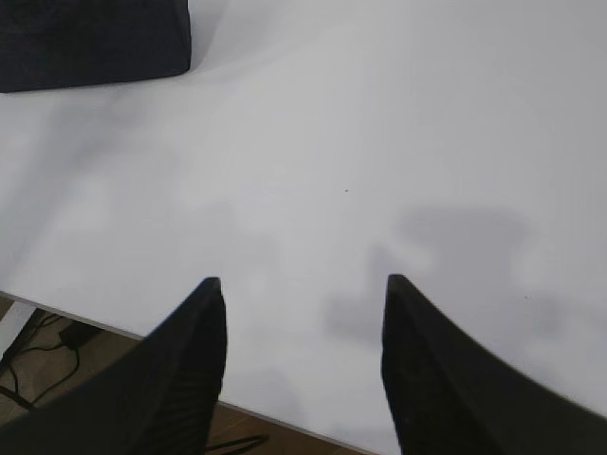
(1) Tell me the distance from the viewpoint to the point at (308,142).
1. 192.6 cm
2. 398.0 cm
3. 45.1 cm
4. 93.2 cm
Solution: 3
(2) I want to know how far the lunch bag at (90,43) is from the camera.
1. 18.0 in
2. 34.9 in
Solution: 1
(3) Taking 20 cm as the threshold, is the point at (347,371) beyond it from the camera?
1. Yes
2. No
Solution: 1
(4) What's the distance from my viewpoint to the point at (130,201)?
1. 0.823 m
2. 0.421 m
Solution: 2
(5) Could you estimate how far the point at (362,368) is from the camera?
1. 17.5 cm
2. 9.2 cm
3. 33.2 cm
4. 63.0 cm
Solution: 3
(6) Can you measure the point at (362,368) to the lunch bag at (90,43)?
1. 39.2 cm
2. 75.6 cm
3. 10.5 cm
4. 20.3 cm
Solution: 1
